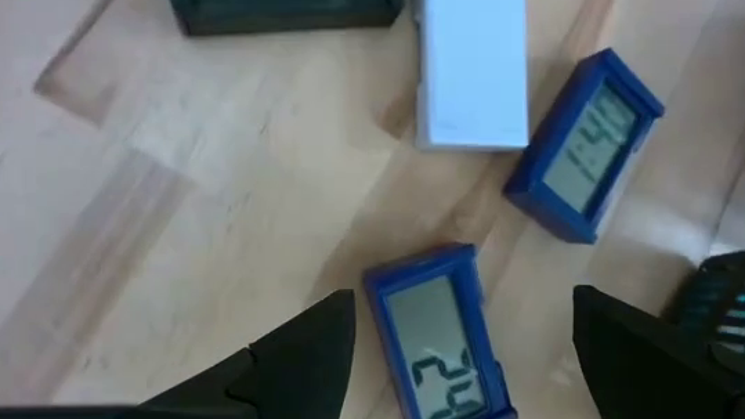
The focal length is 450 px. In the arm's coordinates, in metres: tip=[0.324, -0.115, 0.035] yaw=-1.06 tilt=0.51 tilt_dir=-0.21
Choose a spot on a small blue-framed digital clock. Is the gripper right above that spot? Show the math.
Small blue-framed digital clock: pixel (423, 288)
Going straight down, the gripper lands at: (428, 299)
Error right in the picture ≈ -0.002 m
Error up in the picture ≈ 0.003 m
Picture right, in the arm's axes = (cos(yaw), sin(yaw)) = (cos(-1.06), sin(-1.06)) = (0.489, -0.872)
Picture up, in the arm's axes = (-sin(yaw), cos(yaw)) = (0.872, 0.489)
Move = error right × picture right + error up × picture up = -0.002 × (0.489, -0.872) + 0.003 × (0.872, 0.489) = (0.002, 0.003) m
Goal = tip + move = (0.324, -0.115) + (0.002, 0.003) = (0.326, -0.112) m
Distance to move = √(0.002² + 0.003²) = 0.004 m
Lined up (within 0.02 m)? 0.004 < 0.02, so yes
